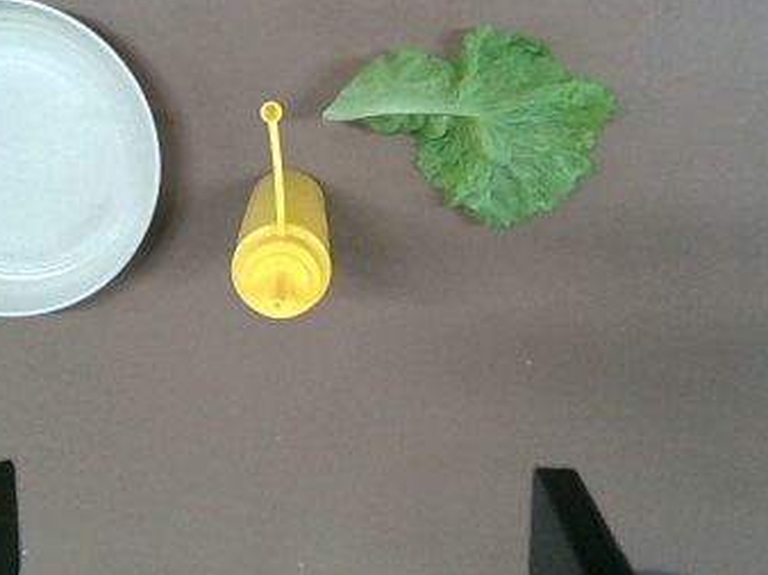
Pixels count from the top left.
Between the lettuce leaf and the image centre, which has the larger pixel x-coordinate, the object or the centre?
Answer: the object
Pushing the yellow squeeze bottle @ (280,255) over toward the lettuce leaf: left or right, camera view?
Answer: right
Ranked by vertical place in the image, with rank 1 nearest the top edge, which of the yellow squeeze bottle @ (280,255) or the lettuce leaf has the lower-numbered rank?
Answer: the lettuce leaf
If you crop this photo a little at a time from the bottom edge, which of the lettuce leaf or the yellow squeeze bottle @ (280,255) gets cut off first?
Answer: the yellow squeeze bottle
